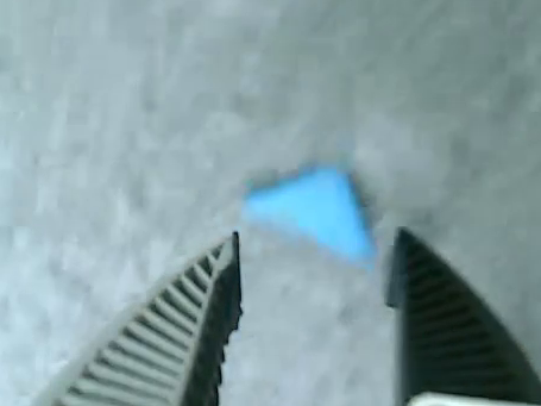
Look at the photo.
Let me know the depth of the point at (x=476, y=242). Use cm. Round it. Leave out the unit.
18
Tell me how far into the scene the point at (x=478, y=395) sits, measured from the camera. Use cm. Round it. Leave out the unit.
8
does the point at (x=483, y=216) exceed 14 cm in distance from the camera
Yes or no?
yes
